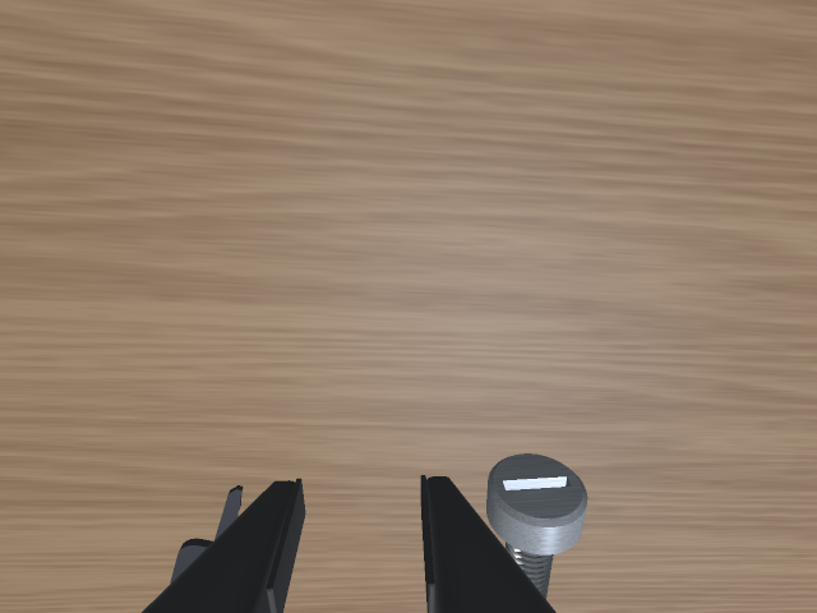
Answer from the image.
Move the end effector until it points at the bolt at 535,511 — how far in each direction, sideways and vertical?
Answer:
Jog 4.9 centimetres right and 2.3 centimetres down.
What's the sideways correction so the jaws line up with point 322,258?
Answer:
Maybe 1.2 centimetres left.
Which direction along the image's vertical axis must the gripper shift to point at point 322,258?
Answer:
Up from the camera's view.
With depth held fixed, what translation aligns the gripper with point 552,497?
Answer:
Adjust 5.5 centimetres right and 2.3 centimetres down.
What lateral and vertical jog brings the TCP onto the line toward point 232,12?
Answer:
The move is 2.7 centimetres left and 10.5 centimetres up.
How far ahead, along the approach direction, is the bolt at 535,511 from the gripper fingers?
Answer:
1.6 centimetres along the approach axis.
